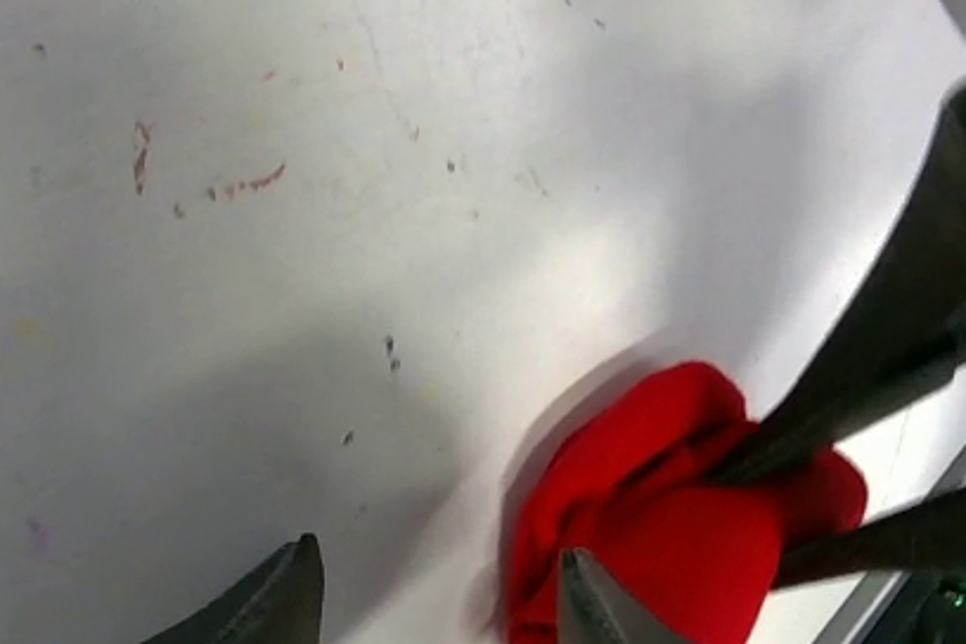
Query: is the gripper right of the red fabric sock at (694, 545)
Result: No
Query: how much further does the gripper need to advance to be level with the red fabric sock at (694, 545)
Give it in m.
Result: Approx. 0.020 metres.
